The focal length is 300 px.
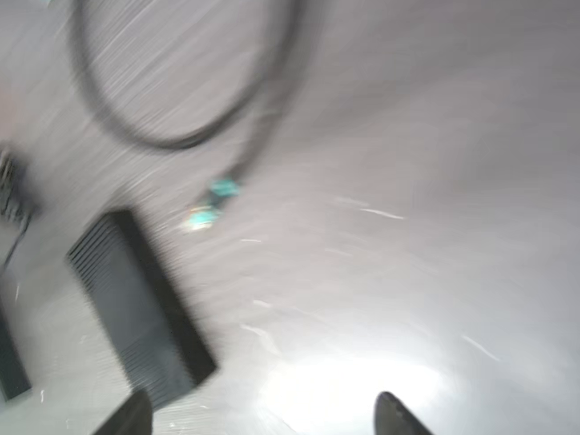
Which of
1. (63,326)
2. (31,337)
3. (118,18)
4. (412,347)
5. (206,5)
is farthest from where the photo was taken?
(31,337)

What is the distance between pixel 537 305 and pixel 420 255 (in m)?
0.054

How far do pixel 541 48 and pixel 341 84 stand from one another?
8.5 centimetres

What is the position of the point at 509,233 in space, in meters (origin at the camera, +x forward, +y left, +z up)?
(0.152, -0.104, -0.008)

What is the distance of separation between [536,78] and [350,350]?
156 mm

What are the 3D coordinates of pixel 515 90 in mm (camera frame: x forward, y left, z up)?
(147, -100, 53)

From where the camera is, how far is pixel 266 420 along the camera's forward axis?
0.209 metres

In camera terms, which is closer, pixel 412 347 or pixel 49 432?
pixel 412 347

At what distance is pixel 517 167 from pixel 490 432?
0.128m

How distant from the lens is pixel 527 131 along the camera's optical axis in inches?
5.77

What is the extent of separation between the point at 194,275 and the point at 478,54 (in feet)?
0.681

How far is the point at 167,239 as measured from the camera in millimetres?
226

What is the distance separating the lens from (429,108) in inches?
6.25

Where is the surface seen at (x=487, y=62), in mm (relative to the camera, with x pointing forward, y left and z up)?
(150, -89, 66)

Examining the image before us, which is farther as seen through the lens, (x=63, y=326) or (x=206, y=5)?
(x=63, y=326)

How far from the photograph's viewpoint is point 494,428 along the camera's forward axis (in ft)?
0.524

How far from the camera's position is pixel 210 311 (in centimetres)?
21.8

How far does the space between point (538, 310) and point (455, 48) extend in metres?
0.123

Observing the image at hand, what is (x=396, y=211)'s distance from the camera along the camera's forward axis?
16.8 cm

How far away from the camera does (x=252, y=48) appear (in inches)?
7.39

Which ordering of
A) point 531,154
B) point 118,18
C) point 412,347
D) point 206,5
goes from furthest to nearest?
point 118,18 > point 206,5 > point 412,347 > point 531,154

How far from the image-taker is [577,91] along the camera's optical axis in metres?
0.140

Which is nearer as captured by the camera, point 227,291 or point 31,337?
point 227,291
